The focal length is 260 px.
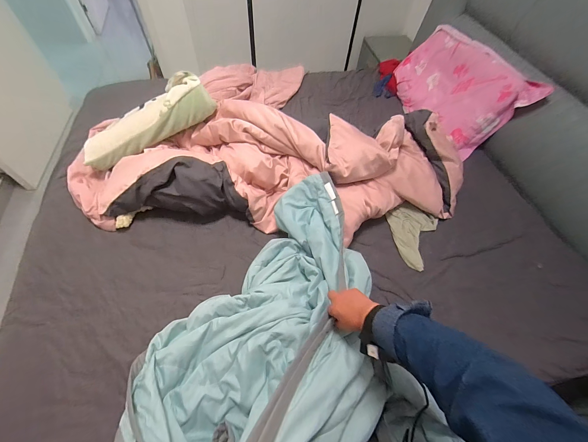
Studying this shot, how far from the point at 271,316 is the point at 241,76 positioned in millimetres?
1248

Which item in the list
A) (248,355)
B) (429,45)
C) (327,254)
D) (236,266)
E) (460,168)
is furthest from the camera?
(429,45)

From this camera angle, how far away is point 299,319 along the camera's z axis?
66.2 centimetres

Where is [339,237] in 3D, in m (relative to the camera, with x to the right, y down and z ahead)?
(0.140, 0.050, 0.816)

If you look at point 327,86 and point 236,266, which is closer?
point 236,266

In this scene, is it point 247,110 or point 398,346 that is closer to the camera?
point 398,346

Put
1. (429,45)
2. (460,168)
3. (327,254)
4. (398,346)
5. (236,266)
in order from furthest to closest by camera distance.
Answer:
(429,45)
(460,168)
(236,266)
(327,254)
(398,346)

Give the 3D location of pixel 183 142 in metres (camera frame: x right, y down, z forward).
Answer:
(-0.454, -0.321, 1.079)

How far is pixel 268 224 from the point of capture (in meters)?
1.00

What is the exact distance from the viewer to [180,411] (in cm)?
61.8

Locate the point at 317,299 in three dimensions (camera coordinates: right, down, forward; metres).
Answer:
(0.063, 0.213, 0.710)

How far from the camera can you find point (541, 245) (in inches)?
43.36

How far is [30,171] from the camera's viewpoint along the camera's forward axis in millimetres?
1653

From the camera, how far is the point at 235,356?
0.66 m

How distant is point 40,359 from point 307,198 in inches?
34.97

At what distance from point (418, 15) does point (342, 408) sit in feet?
8.35

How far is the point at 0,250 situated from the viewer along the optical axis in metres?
1.43

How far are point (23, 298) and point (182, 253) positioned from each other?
469 millimetres

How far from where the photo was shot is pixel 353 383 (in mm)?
574

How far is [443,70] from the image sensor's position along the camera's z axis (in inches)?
55.76

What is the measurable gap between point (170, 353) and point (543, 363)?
1.08 metres

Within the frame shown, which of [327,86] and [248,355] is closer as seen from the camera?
[248,355]

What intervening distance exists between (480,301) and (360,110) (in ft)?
3.62
